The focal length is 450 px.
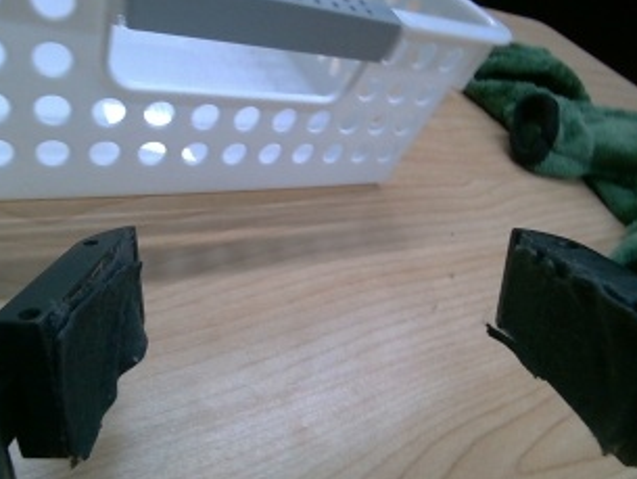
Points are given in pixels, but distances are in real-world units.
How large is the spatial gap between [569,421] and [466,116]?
0.232m

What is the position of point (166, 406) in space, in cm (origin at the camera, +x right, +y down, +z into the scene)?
(-4.1, 4.4, 11.6)

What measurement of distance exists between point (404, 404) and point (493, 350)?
0.053 m

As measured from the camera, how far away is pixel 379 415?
14.0 cm

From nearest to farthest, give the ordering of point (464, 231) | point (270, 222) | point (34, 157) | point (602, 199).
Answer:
point (34, 157), point (270, 222), point (464, 231), point (602, 199)

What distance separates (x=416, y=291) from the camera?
186 mm

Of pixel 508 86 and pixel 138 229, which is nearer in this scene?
pixel 138 229

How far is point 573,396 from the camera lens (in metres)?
0.081

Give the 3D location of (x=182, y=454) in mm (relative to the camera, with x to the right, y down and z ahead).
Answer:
(-34, 54, 110)

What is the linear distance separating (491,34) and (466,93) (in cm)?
21.0

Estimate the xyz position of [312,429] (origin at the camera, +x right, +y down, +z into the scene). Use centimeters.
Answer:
(-0.2, 5.4, 12.8)

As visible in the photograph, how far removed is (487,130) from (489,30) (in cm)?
17.3

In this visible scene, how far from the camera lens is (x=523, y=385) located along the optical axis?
173 mm

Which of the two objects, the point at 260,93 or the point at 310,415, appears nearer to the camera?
the point at 310,415

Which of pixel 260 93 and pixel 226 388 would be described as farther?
pixel 260 93

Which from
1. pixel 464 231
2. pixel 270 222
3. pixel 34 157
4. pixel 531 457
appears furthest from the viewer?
pixel 464 231

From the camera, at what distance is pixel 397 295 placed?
0.180 meters

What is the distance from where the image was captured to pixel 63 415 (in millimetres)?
61

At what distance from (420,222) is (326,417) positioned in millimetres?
116

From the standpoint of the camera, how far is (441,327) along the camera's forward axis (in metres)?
0.177

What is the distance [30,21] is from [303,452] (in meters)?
0.129

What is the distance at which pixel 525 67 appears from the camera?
35.4cm

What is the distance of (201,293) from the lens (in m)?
0.145
